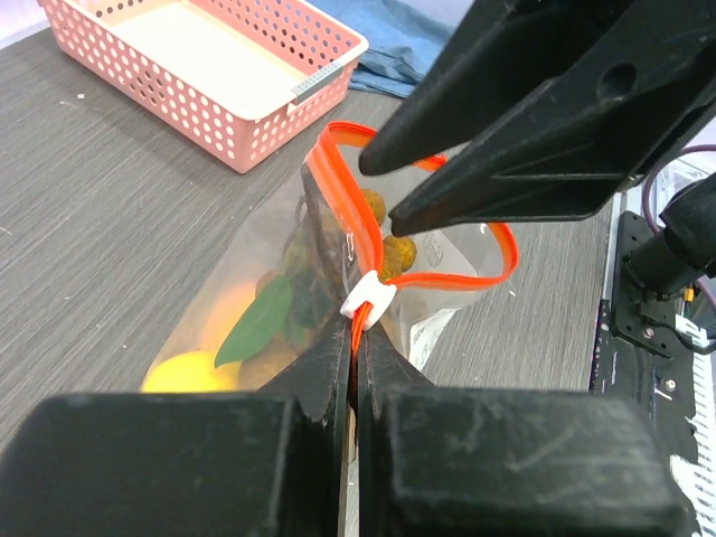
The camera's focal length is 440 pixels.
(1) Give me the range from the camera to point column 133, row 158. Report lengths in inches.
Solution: 17.1
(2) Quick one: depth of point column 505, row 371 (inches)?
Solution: 15.9
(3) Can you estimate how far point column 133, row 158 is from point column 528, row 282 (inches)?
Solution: 16.8
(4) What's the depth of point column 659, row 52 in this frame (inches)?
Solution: 4.2
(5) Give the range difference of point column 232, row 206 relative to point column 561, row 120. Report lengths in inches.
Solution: 12.1
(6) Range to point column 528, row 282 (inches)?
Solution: 18.5
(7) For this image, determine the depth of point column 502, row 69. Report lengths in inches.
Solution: 6.0
